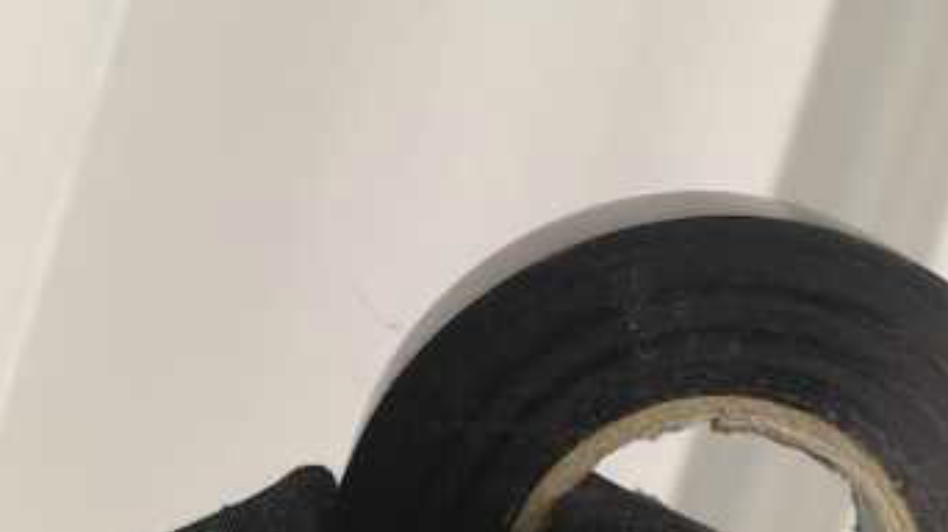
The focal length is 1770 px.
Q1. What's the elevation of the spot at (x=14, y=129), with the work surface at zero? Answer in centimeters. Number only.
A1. 1.8

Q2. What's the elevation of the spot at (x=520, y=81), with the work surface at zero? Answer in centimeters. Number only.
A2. 0.0

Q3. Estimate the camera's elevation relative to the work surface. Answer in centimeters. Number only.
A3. 41.4

